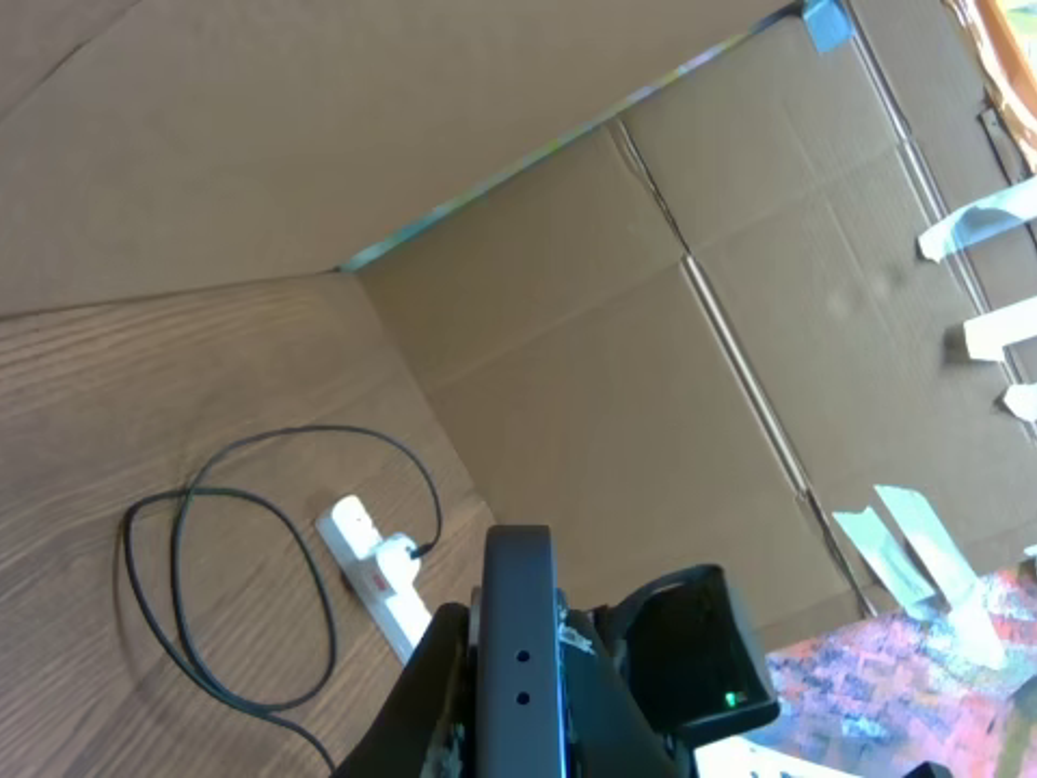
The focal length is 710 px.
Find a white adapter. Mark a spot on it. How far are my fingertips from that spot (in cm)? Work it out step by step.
Where the fingertips would meet: at (517, 638), depth ≈ 9.5 cm
White adapter: at (376, 560), depth ≈ 68.2 cm
Forward = object depth - fingertip depth = 68.2 - 9.5 = 58.7 cm
Right of the fingertips ≈ -14.2 cm
Down from the fingertips ≈ 13.2 cm
Total distance = √(forward² + right² + down²) = √(58.7² + (-14.2)² + 13.2²) = 61.8 cm
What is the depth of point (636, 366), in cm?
100.9
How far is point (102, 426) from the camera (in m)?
0.524
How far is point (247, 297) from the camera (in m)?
0.776
